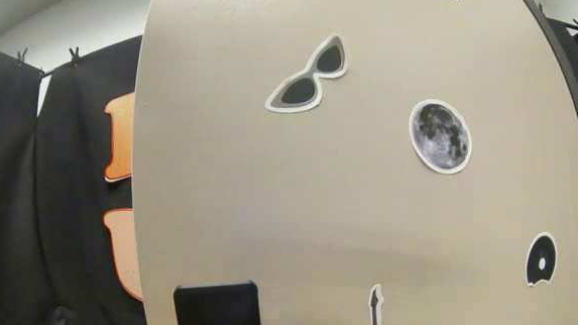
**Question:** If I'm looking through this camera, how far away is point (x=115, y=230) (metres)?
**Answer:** around 0.879 metres

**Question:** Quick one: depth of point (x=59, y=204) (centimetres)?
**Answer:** around 92.1 centimetres

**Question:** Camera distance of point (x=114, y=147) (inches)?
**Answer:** around 36.6 inches

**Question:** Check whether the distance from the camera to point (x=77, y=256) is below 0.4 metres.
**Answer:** no

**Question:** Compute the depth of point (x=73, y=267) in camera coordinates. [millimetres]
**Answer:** around 865 millimetres

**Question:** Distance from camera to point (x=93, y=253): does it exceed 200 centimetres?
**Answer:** no

